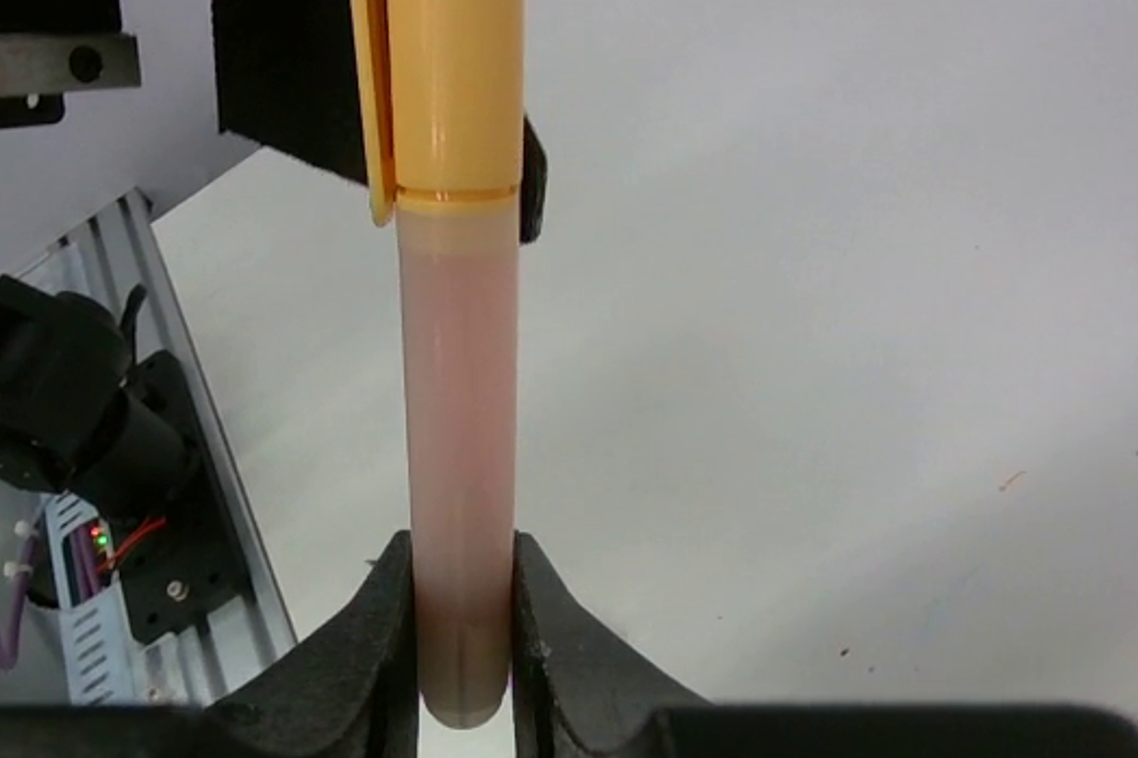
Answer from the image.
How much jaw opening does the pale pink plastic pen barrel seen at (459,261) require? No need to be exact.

Roughly 13 millimetres

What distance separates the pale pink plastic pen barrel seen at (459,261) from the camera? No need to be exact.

Roughly 93 millimetres

